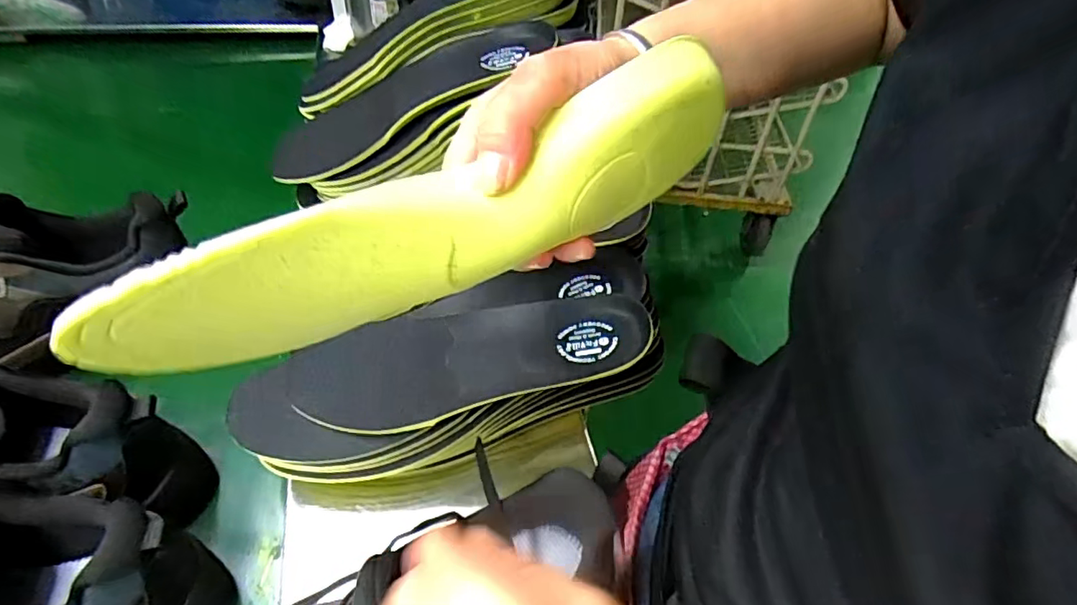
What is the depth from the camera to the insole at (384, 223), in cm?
20.9
